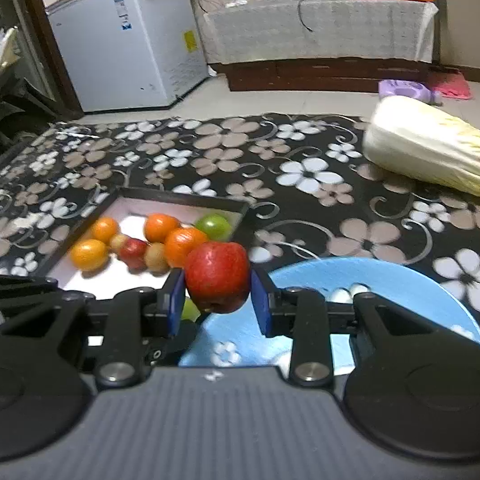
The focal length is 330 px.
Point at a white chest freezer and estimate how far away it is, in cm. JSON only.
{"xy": [126, 33], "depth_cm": 171.1}
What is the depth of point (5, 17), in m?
1.83
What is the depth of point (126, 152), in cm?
55.5
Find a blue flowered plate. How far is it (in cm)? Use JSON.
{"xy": [228, 340], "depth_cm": 22.2}
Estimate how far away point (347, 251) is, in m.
0.28
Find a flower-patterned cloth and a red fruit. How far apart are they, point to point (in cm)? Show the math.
Flower-patterned cloth: at (318, 199), depth: about 35.1 cm
Red fruit: at (218, 267), depth: about 13.7 cm
Difference in the image plane: about 11.3 cm
Depth difference = 35.1 - 13.7 = 21.4 cm
Distance = sqrt(difference in the image plane^2 + depth difference^2) = sqrt(11.3^2 + 21.4^2) = 24.2 cm
